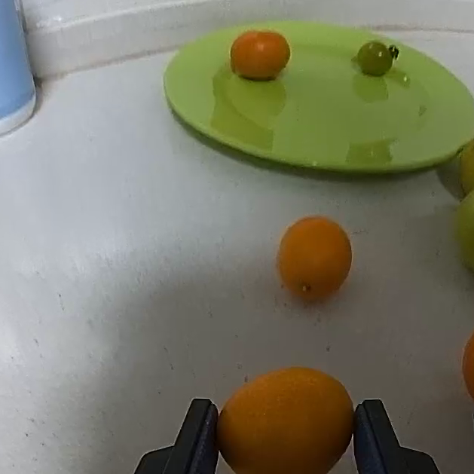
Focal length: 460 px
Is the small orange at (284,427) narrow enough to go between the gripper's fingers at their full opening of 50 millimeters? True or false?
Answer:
True.
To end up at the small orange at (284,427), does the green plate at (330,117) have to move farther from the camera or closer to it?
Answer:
closer
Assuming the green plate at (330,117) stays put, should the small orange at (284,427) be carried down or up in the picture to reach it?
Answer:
up
